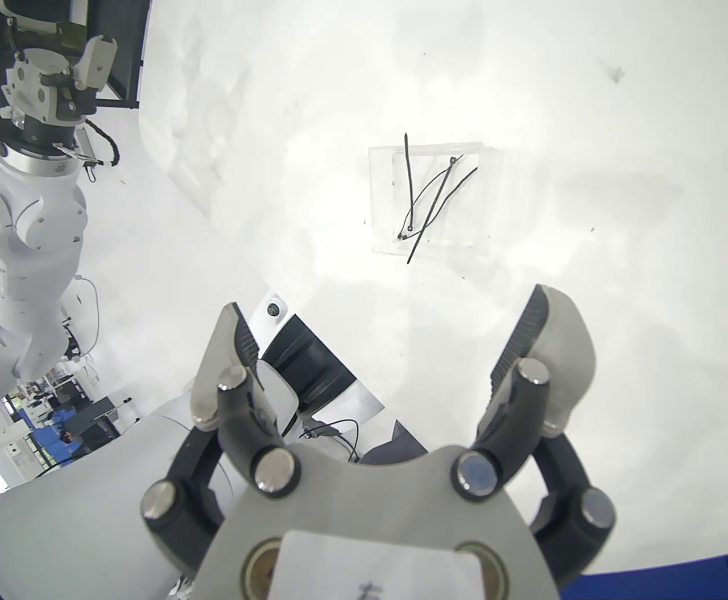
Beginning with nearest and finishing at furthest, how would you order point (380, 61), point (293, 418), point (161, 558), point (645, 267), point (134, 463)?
point (645, 267) < point (380, 61) < point (161, 558) < point (134, 463) < point (293, 418)

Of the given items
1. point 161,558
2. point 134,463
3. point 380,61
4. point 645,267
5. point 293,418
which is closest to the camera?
point 645,267

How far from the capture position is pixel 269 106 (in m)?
0.297

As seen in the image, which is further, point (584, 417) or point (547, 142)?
point (584, 417)

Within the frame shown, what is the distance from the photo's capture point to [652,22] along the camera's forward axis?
14.7cm

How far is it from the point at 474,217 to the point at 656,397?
0.221m

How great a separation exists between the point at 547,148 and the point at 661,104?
0.068 m

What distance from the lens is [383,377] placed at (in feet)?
1.202

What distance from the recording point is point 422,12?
0.664 ft

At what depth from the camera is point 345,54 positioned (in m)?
0.240

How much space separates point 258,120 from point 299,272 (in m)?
0.190

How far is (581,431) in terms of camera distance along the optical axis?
0.872ft

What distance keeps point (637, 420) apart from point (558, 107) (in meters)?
0.278

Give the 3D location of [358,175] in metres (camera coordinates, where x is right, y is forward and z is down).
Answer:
(-0.017, 0.278, -0.113)

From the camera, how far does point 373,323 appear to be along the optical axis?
0.340 meters

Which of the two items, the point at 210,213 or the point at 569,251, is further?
the point at 210,213

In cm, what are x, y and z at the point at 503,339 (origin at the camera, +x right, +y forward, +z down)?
(12.7, 27.0, 5.4)

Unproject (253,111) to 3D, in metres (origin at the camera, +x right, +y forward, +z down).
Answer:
(-0.144, 0.308, -0.205)

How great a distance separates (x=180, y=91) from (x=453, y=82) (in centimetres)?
38.2

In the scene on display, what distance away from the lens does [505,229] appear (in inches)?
9.19

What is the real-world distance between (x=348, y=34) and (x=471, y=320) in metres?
0.291

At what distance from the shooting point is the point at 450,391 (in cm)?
32.2

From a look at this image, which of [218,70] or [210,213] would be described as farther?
[210,213]
